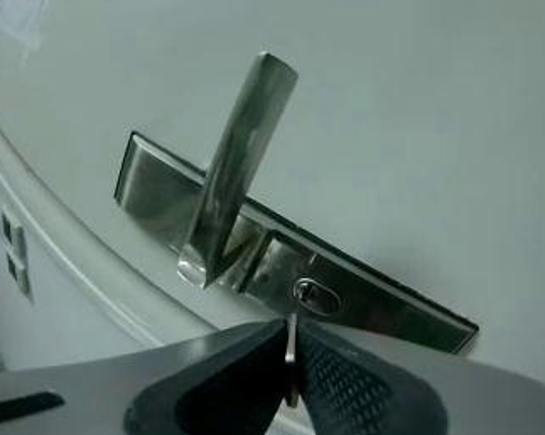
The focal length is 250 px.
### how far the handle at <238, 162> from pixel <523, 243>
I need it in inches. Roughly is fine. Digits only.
8

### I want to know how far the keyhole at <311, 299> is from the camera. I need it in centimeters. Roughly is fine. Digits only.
18

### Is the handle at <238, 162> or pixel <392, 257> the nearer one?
handle at <238, 162>

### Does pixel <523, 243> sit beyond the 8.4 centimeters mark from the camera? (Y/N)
Y.

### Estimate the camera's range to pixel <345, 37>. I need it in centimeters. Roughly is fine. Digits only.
14

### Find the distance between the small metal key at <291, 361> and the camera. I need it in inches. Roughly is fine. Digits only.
4

